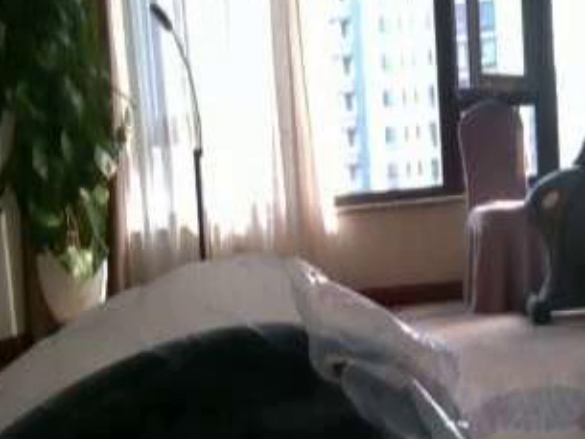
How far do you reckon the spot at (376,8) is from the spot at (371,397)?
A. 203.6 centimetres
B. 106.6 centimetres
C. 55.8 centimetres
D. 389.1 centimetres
D.
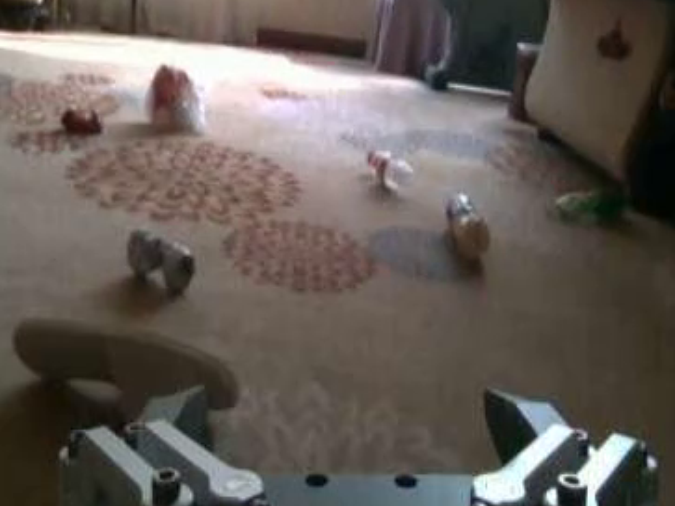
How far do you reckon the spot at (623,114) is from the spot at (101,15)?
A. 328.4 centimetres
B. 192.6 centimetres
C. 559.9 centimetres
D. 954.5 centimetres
A.
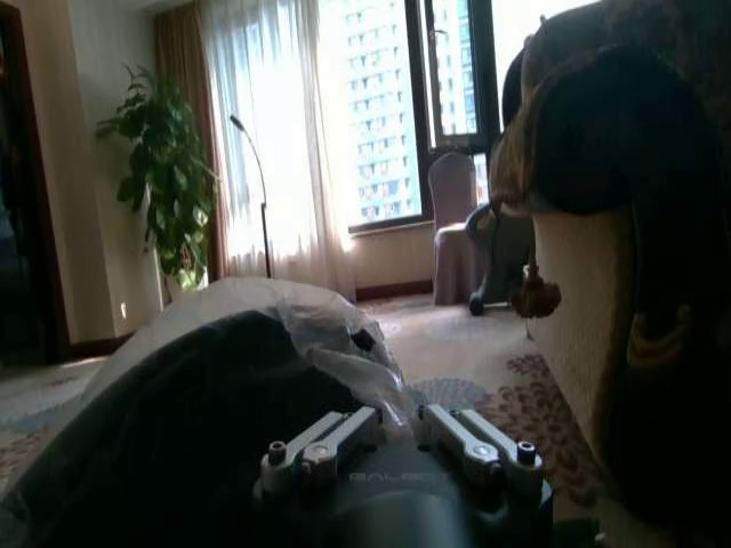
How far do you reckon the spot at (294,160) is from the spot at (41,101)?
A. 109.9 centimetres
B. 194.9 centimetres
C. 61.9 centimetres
B.
